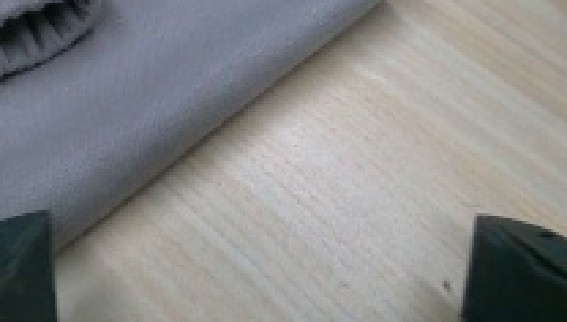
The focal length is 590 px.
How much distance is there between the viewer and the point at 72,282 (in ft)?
0.335

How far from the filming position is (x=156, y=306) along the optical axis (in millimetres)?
102

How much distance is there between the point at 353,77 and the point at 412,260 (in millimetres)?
43

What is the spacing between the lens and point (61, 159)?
10.7cm

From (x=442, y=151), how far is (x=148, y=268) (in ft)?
0.211

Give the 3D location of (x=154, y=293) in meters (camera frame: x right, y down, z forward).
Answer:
(-0.023, 0.024, 0.103)

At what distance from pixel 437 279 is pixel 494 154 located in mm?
32

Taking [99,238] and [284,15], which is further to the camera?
[284,15]

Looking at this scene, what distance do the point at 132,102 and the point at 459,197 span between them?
2.63 inches

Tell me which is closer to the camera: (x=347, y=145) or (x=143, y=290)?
(x=143, y=290)

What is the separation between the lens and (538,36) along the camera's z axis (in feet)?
0.480

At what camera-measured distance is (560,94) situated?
138mm

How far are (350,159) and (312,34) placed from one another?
1.08 inches

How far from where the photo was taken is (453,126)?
130mm

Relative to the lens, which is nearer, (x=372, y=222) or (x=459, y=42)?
(x=372, y=222)

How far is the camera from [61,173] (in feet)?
0.343

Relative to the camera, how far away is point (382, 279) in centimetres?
11.0

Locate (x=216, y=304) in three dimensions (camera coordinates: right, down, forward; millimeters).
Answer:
(-12, 25, 103)

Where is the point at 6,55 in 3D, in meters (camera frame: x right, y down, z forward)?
(-0.057, -0.022, 0.118)

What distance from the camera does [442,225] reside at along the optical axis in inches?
4.62

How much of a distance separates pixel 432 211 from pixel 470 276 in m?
0.021
